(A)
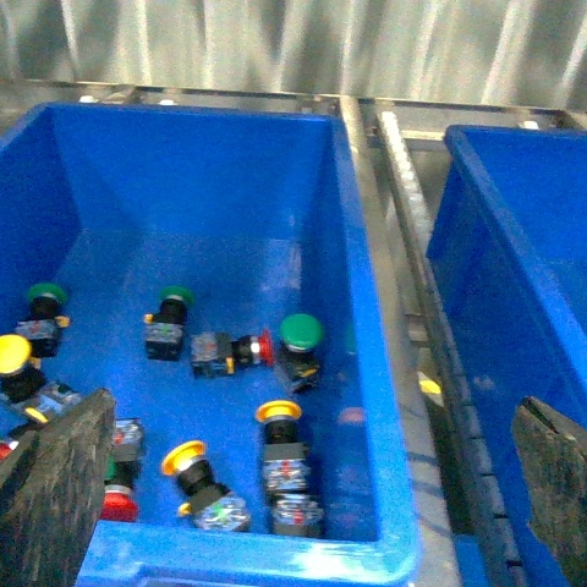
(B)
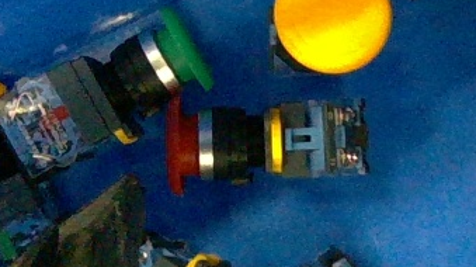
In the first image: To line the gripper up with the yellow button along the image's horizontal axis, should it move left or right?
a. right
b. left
b
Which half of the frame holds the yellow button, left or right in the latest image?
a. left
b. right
b
